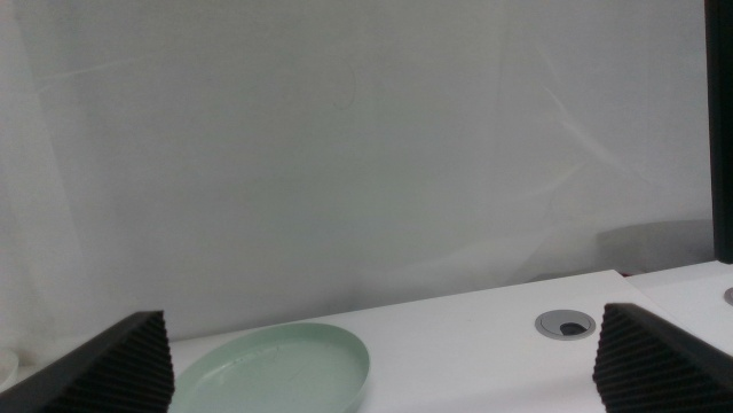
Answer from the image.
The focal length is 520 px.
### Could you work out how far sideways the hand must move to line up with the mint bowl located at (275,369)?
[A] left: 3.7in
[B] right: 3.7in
A

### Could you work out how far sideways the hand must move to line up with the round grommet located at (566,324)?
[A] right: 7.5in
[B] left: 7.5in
A

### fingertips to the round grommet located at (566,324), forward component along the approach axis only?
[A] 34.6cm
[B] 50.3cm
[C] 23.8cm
A

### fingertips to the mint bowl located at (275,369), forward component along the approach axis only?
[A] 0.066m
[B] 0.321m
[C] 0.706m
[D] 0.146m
B

